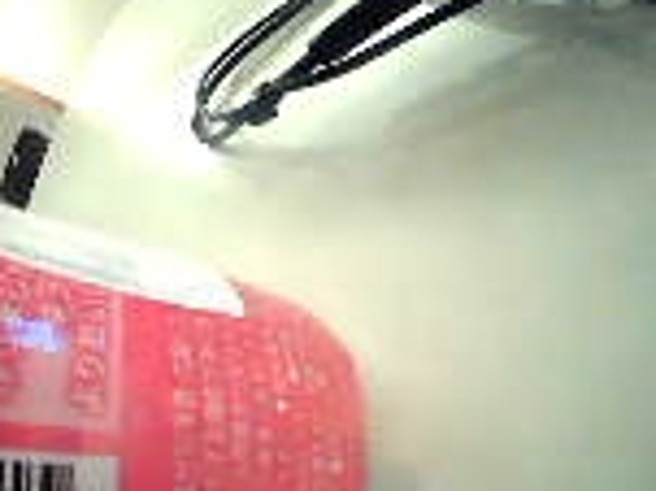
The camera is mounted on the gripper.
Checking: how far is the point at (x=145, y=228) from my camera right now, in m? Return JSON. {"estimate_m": 0.152}
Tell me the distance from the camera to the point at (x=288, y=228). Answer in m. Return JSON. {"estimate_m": 0.105}
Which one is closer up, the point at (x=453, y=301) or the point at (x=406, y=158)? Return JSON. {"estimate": "point at (x=453, y=301)"}
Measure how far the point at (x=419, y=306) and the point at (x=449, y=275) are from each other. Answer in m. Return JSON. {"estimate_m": 0.010}
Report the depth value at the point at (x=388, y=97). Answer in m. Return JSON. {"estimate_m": 0.103}
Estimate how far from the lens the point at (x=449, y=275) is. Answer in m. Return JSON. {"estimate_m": 0.075}
